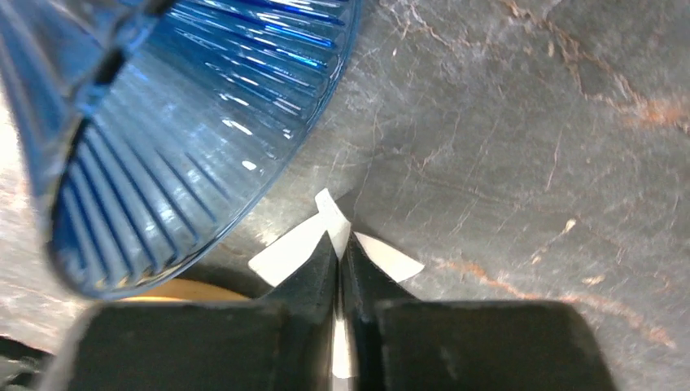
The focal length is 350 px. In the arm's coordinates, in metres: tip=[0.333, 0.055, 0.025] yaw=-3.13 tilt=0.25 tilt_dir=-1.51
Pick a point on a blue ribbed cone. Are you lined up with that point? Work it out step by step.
Blue ribbed cone: at (161, 142)
Where the gripper would land: (339, 216)
Error right in the picture ≈ -0.070 m
Error up in the picture ≈ 0.039 m
Picture right, in the arm's axes = (cos(yaw), sin(yaw)) = (cos(-3.13), sin(-3.13)) = (-1.000, -0.012)
Picture up, in the arm's axes = (-sin(yaw), cos(yaw)) = (0.012, -1.000)
Move = error right · picture right + error up · picture up = -0.070 · (-1.000, -0.012) + 0.039 · (0.012, -1.000) = (0.070, -0.038) m
Goal = tip + move = (0.333, 0.055) + (0.070, -0.038) = (0.403, 0.017) m
Length of the move = √(0.070² + (-0.038)²) = 0.080 m
Lined up (within 0.02 m)? 0.080 ≥ 0.02, so no
